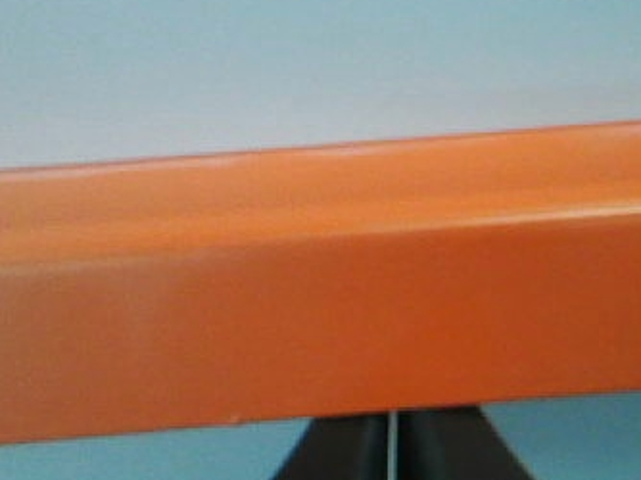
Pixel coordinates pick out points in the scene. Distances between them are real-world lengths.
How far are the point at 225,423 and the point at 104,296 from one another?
0.061 feet

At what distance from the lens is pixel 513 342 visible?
0.099 meters

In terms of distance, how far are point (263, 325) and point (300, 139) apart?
1.70 inches

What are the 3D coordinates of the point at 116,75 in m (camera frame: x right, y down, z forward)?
(-0.028, -0.023, 0.132)

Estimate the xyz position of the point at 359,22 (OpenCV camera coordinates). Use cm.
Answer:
(0.5, -3.0, 12.7)

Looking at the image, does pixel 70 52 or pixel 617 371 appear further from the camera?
pixel 70 52

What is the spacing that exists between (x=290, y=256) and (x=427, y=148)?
0.039 m

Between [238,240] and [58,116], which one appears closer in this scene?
[238,240]

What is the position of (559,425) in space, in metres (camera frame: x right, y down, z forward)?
(0.043, 0.033, 0.169)

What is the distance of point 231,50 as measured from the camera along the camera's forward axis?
130mm

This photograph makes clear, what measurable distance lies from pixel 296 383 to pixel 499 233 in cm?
2.6

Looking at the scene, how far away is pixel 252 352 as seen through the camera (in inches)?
3.95

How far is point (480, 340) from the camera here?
3.88 inches

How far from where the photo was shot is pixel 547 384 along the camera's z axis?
0.101 m

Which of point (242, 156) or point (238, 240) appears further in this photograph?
point (242, 156)

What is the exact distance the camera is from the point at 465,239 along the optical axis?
0.098 m

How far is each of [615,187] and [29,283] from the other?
64 mm

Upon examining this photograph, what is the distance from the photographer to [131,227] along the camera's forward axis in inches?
4.24

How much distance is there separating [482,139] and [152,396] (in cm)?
5.9

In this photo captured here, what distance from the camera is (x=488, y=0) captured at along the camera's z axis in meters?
0.125

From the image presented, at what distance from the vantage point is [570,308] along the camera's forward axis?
9.9 centimetres
